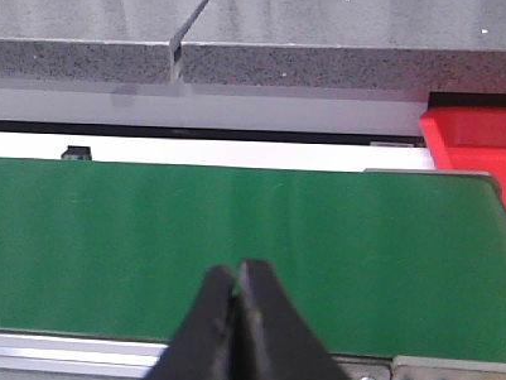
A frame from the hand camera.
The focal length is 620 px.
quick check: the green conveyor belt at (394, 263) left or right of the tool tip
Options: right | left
right
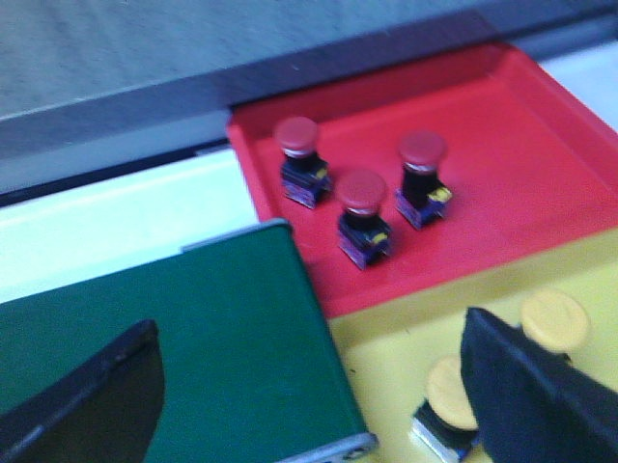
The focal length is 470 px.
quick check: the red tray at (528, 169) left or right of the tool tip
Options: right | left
right
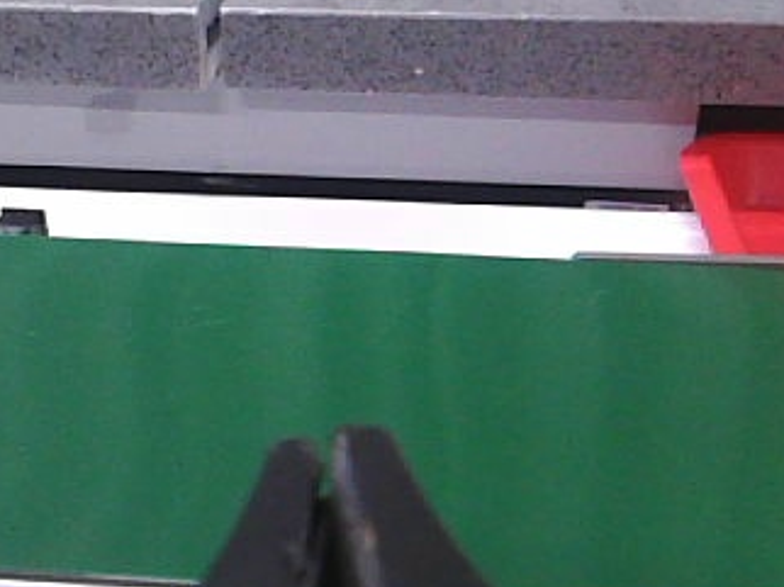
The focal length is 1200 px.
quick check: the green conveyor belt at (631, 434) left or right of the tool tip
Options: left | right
right
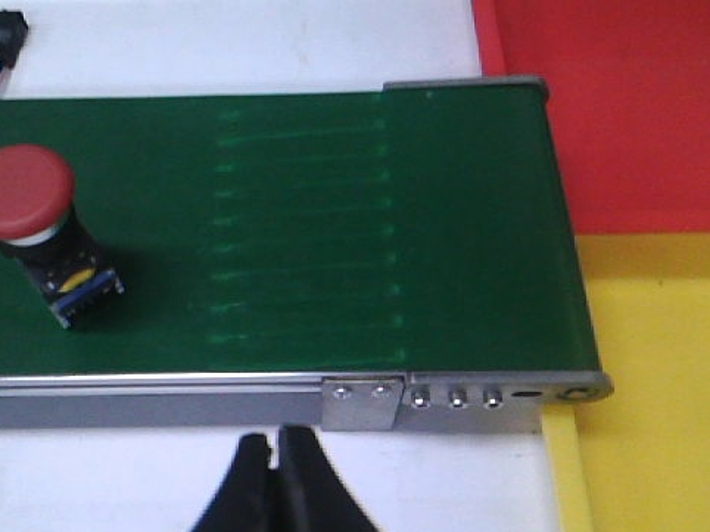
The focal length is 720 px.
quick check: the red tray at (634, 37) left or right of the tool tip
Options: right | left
right
